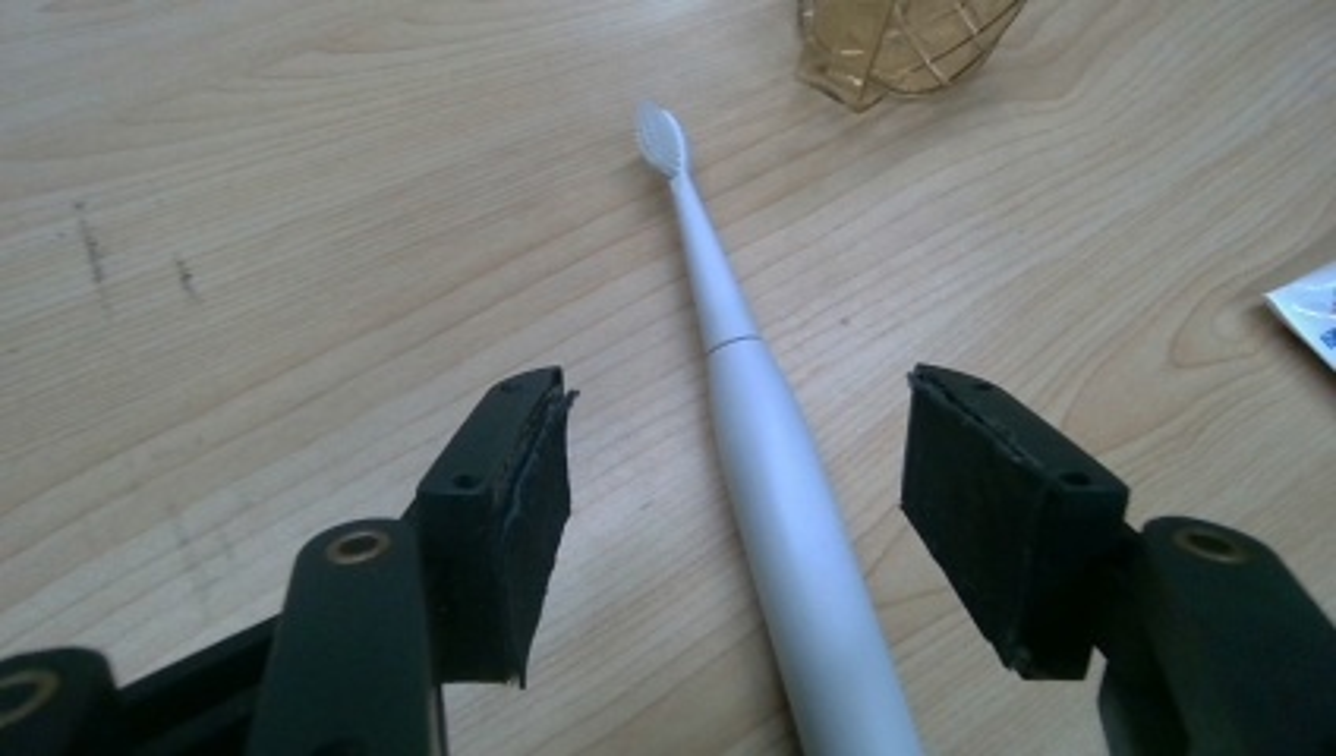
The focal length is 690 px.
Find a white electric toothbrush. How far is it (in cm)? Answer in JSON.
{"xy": [757, 426], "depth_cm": 16.8}
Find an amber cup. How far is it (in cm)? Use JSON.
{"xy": [899, 48], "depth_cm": 21.4}
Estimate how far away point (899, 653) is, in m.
0.170
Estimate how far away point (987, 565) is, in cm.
8.1
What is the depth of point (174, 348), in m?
0.187
